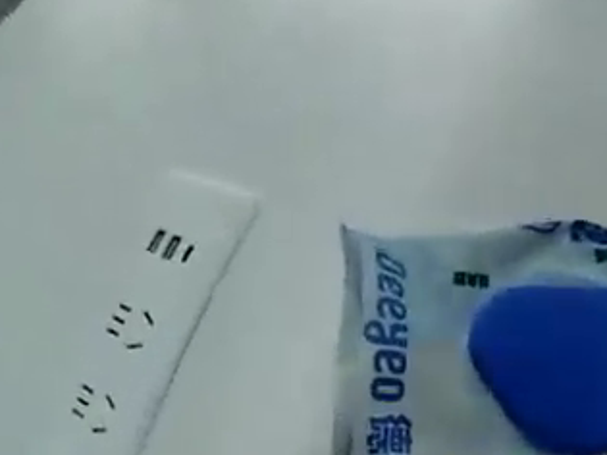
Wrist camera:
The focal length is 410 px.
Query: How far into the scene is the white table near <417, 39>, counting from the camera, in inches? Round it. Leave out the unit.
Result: 10
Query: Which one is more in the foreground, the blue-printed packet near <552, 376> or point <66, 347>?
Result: blue-printed packet near <552, 376>
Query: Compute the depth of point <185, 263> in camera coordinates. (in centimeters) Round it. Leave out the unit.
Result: 20
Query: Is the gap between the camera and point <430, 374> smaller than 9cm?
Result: Nope.
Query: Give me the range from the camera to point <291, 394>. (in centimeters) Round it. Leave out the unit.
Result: 16
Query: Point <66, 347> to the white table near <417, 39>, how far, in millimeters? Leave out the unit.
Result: 291
